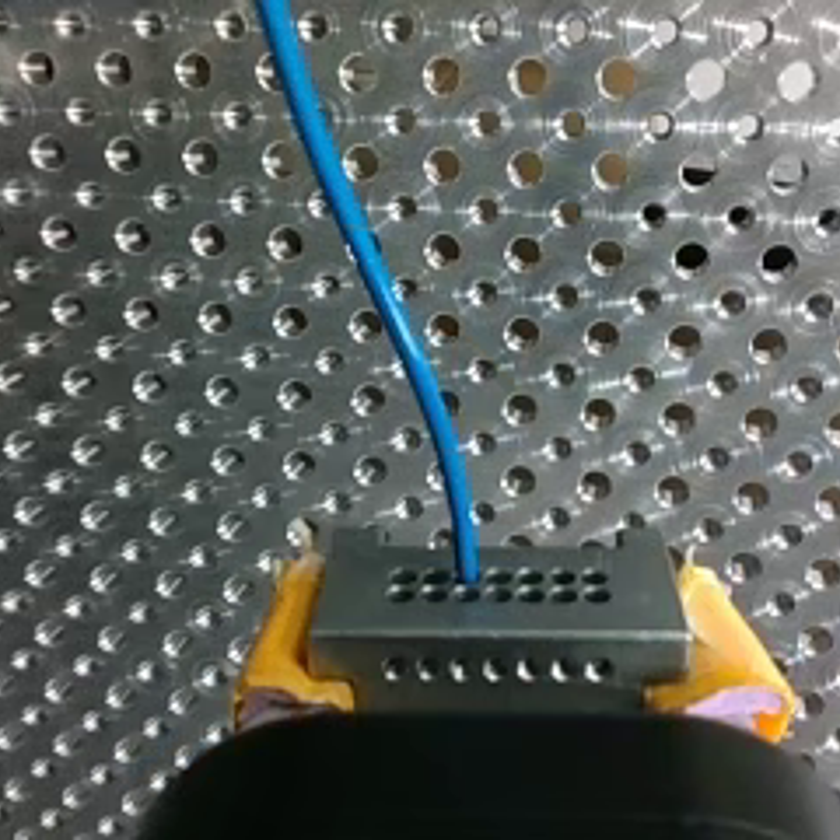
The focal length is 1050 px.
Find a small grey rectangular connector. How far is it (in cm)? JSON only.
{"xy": [554, 638], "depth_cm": 11.2}
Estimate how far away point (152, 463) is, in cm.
29.3
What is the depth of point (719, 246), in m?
0.249
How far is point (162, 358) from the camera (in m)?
0.280
